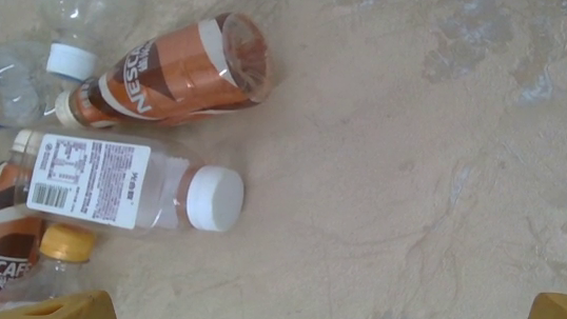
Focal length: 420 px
[request] If I push the brown bottle @ (173, 76) from its right side, will it move toward the centre or away from the centre of the photo?
[reply] away from the centre
[request] Which side border of the image, left or right, has more space between it and the brown bottle @ (173, 76)?
[reply] right
